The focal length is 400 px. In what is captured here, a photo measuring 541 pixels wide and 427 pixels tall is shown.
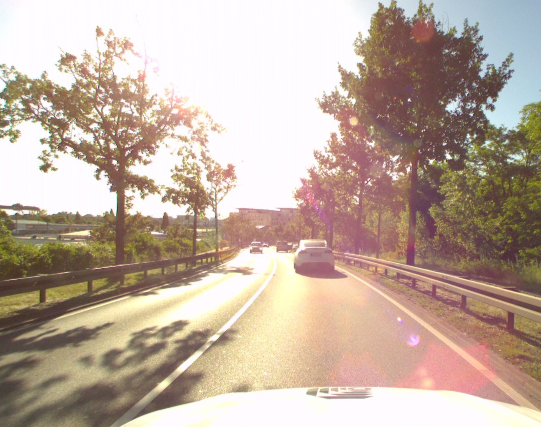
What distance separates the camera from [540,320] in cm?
431

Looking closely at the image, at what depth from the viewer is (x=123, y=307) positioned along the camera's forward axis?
399 inches

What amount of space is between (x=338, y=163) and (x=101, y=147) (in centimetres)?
1480

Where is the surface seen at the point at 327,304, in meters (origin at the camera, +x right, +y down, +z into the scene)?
(1.39, 2.11, 9.17)

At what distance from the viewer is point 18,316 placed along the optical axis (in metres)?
8.37

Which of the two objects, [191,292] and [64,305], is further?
[191,292]

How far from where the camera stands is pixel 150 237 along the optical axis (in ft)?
105

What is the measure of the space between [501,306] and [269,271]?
50.3 ft

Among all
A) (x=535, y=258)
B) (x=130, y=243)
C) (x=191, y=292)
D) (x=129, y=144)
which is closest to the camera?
(x=191, y=292)

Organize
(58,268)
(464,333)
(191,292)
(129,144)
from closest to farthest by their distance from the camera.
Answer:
(464,333)
(191,292)
(129,144)
(58,268)

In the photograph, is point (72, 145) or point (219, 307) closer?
point (219, 307)

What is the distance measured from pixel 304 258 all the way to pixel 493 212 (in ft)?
65.2

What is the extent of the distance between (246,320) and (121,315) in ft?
9.44

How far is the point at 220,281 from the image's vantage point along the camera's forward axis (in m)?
15.6

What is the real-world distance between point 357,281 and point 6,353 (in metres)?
10.5

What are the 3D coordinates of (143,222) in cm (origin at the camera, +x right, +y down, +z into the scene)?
(-944, 78, 3281)

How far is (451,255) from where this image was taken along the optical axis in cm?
2520

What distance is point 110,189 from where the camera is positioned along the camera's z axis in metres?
14.0

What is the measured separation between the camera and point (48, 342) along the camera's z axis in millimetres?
6802

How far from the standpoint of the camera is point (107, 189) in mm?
13850

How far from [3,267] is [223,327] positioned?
34.8ft

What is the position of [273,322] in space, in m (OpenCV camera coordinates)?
(0.10, 2.01, 7.42)
